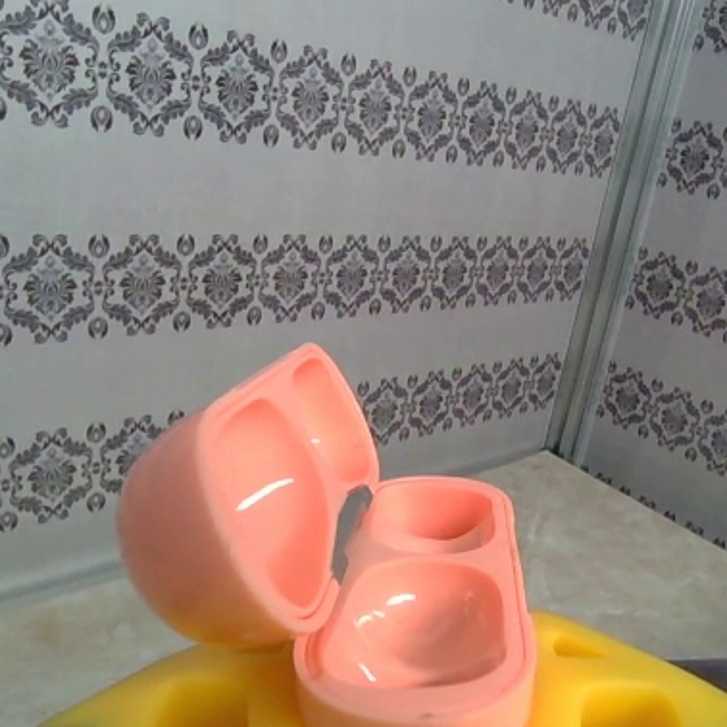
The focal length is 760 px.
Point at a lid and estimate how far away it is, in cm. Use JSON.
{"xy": [293, 458], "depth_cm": 8.3}
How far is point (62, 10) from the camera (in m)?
0.422
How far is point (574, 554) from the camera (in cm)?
66.4
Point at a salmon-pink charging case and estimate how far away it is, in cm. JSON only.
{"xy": [412, 652], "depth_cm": 7.1}
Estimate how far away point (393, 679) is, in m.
0.067
